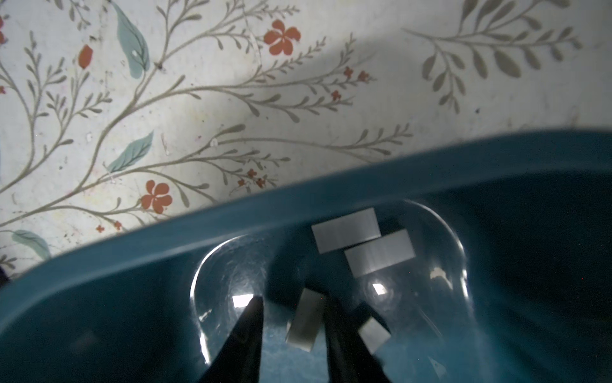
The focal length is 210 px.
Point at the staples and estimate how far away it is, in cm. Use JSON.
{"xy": [346, 230], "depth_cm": 9.1}
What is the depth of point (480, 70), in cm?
8.9
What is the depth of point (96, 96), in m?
0.102
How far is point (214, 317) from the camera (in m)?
0.102
